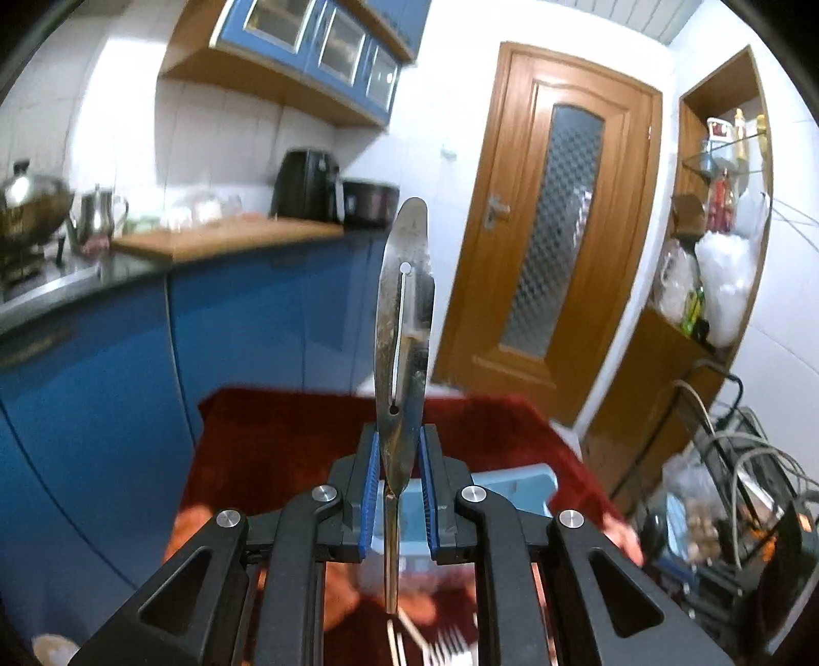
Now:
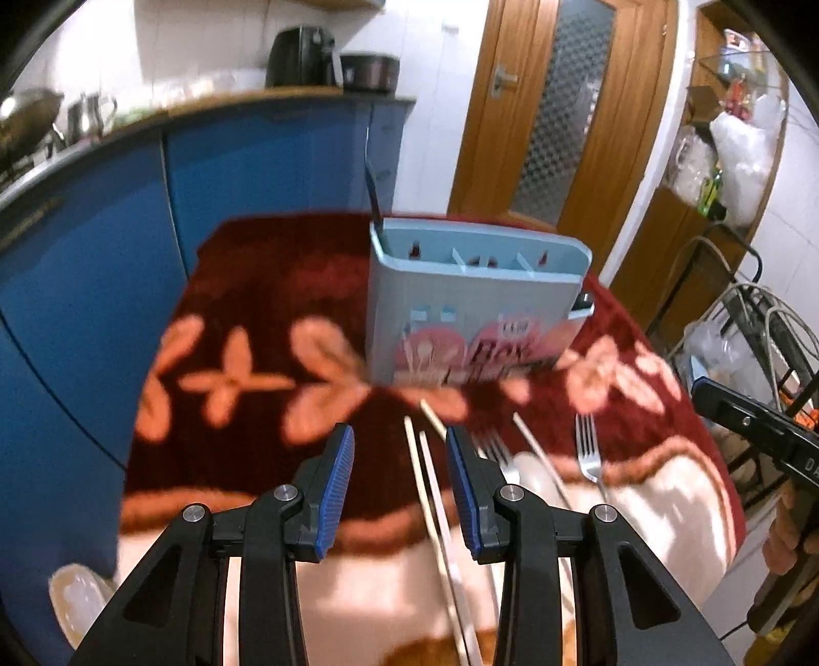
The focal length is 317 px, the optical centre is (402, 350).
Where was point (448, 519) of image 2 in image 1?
out of view
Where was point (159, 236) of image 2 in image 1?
[161, 378]
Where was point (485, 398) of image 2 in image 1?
[452, 604]
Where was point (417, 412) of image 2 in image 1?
[395, 619]
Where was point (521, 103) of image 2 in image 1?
[513, 235]
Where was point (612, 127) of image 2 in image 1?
[599, 250]
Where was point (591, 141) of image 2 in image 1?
[580, 266]
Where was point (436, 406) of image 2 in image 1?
[411, 612]
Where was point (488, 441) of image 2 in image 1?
[450, 638]
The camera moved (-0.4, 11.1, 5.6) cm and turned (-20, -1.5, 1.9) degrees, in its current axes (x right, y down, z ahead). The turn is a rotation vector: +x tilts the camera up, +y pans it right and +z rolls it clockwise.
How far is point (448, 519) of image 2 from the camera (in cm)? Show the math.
In image 1: out of view, so can't triangulate
Depth ≈ 17.5 cm
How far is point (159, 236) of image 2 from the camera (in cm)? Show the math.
In image 1: (161, 378)
Lens distortion: too large to triangulate
Depth ≈ 43.2 cm
